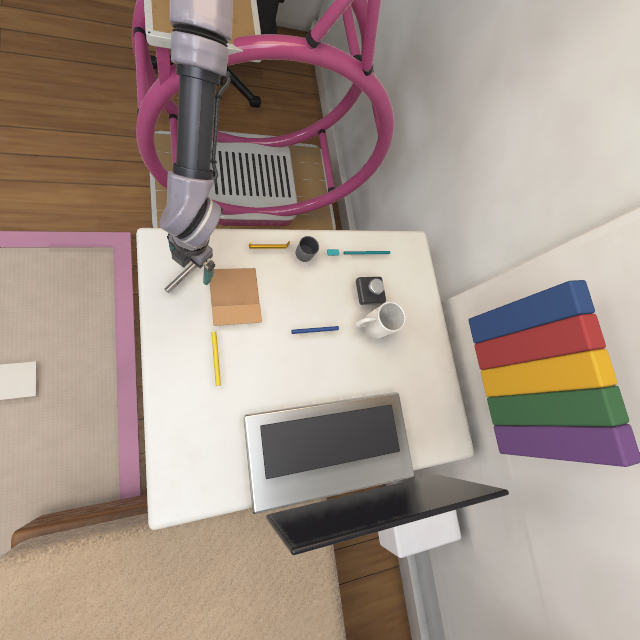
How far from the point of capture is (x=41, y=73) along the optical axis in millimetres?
1717

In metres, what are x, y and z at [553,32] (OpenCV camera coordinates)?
(0.538, -0.662, 0.865)

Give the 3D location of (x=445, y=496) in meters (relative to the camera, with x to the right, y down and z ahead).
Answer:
(0.227, 0.319, 0.678)

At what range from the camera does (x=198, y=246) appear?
660mm

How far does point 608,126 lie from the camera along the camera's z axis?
2.521 feet

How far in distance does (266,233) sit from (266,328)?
26.8 centimetres

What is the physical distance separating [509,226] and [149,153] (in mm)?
1059

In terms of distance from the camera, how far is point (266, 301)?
983mm

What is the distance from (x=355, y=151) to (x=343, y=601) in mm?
2025

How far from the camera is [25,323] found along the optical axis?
1.440 meters

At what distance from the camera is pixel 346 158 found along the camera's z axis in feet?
6.470

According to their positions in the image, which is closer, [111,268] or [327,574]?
[327,574]

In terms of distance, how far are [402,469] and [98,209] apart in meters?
1.615

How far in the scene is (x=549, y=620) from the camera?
2.911 ft

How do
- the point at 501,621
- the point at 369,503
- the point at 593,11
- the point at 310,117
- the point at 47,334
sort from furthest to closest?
the point at 310,117, the point at 47,334, the point at 501,621, the point at 593,11, the point at 369,503

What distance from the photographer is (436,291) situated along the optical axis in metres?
1.158

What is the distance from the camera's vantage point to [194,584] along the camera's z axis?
103.2 centimetres

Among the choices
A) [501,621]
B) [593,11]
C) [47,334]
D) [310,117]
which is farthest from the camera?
[310,117]

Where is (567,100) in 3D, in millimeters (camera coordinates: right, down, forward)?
(557, -494, 845)

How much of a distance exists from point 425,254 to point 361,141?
90.6cm

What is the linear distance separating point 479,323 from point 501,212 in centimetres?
39.9

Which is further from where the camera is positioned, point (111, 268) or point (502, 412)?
point (111, 268)

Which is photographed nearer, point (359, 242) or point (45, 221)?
point (359, 242)
